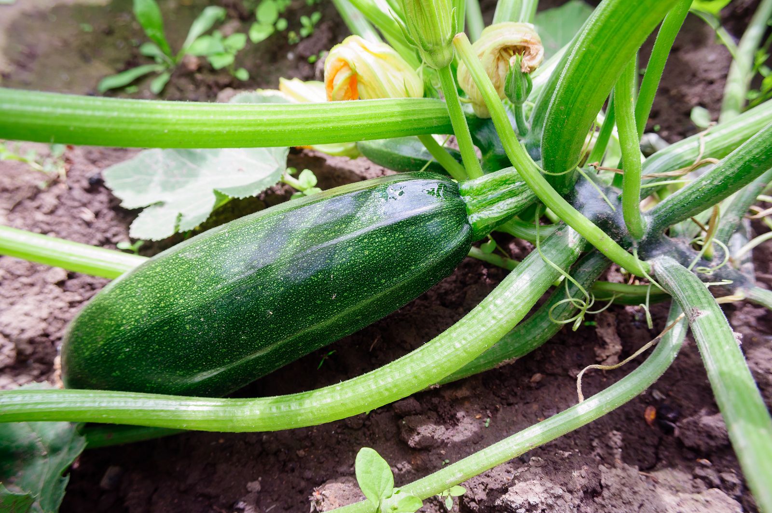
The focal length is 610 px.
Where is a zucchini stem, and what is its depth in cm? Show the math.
Pixel: (534, 170)
Opposite edges: (453, 40), (639, 274)
Size in pixels = sqrt((639 - 453)^2 + (274 - 40)^2) = 299 px
True size ≈ 15.0 cm
Depth = focal length * true size / size in pixels = 610 * 15.0 / 299 = 30.6 cm
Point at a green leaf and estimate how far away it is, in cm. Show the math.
Pixel: (190, 185)
Opposite edges: (120, 199), (285, 161)
Size in pixels = sqrt((285 - 120)^2 + (199 - 161)^2) = 169 px
True size ≈ 11.7 cm
Depth = focal length * true size / size in pixels = 610 * 11.7 / 169 = 42.2 cm
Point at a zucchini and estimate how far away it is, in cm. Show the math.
Pixel: (282, 284)
Opposite edges: (65, 369), (525, 187)
Size in pixels = sqrt((525 - 65)^2 + (369 - 187)^2) = 495 px
True size ≈ 27.1 cm
Depth = focal length * true size / size in pixels = 610 * 27.1 / 495 = 33.4 cm
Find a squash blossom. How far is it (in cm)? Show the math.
Pixel: (369, 72)
Opposite edges: (324, 64), (423, 83)
Size in pixels = sqrt((423 - 324)^2 + (83 - 64)^2) = 101 px
True size ≈ 6.0 cm
Depth = focal length * true size / size in pixels = 610 * 6.0 / 101 = 36.2 cm
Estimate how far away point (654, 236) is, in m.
0.337
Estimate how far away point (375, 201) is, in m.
0.340
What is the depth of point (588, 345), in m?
0.376
